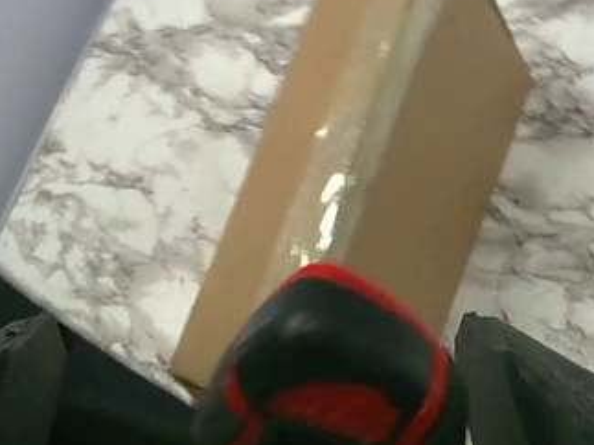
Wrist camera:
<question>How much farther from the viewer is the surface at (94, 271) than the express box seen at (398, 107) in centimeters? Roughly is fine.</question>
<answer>The depth of the surface at (94, 271) minus the depth of the express box seen at (398, 107) comes out to 31 cm.</answer>
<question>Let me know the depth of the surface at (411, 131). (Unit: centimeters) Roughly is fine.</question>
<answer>The photo places the surface at (411, 131) at a depth of 37 cm.</answer>
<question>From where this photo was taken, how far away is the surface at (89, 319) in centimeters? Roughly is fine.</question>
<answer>The surface at (89, 319) is at a depth of 65 cm.</answer>
